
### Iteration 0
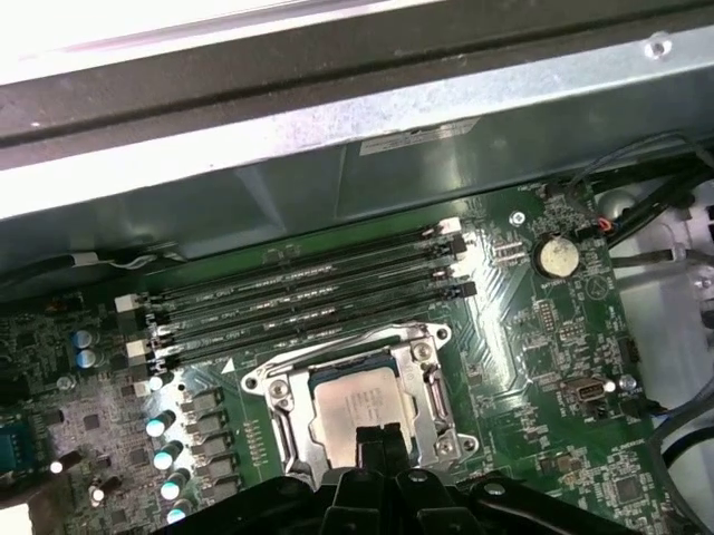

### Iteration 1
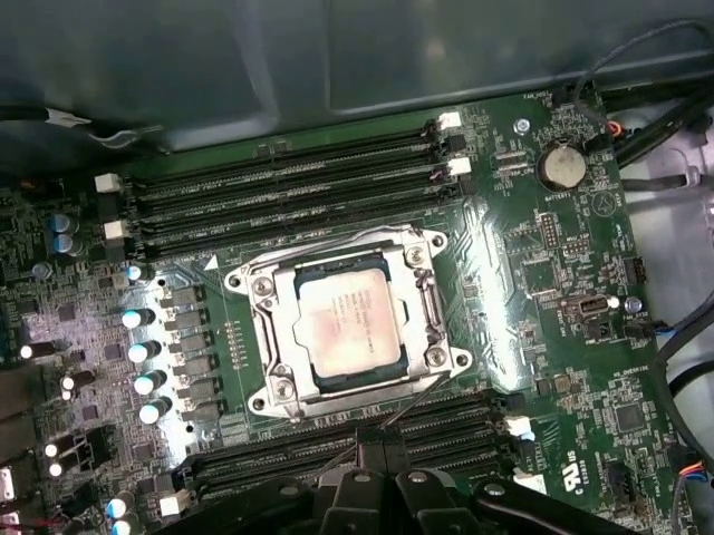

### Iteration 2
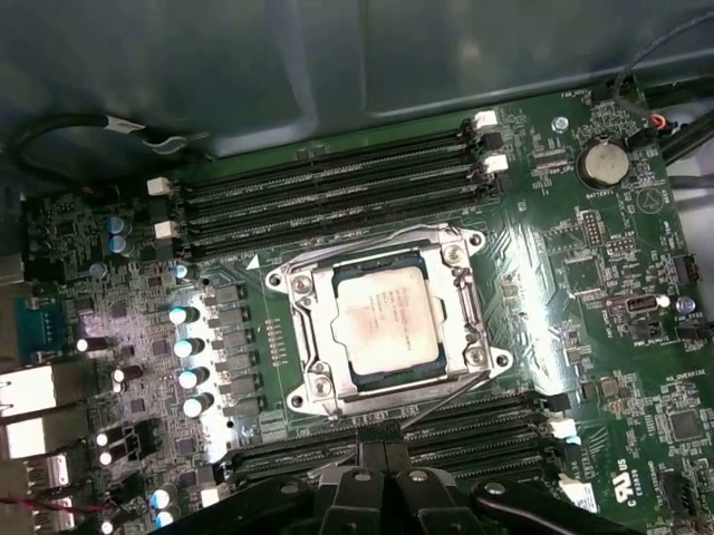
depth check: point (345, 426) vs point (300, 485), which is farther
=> Point (345, 426).
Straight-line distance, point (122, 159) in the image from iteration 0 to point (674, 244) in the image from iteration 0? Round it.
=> 27cm.
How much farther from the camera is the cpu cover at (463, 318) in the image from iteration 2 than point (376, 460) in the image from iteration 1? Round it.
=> 6cm.
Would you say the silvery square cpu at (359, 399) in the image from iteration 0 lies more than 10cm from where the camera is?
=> Yes.
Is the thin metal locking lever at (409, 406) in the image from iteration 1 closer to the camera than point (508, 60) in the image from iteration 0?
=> No.
